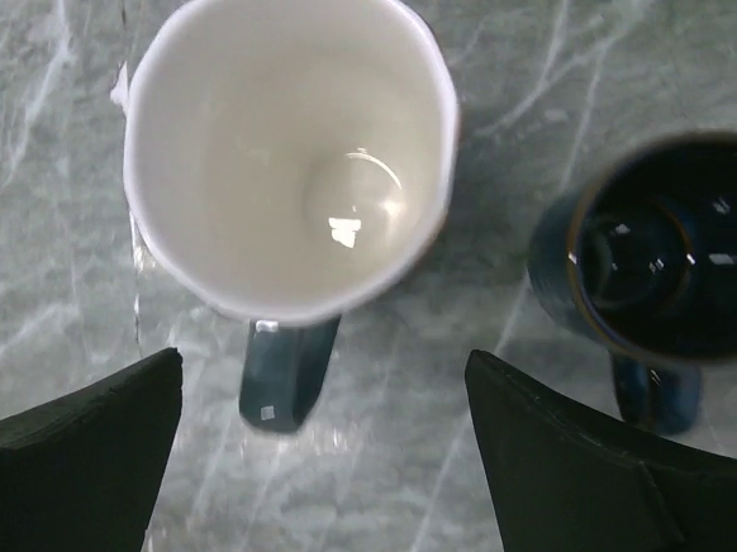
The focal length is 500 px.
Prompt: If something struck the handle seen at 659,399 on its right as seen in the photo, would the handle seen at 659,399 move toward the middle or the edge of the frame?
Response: the middle

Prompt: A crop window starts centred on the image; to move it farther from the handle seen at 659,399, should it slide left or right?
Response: left

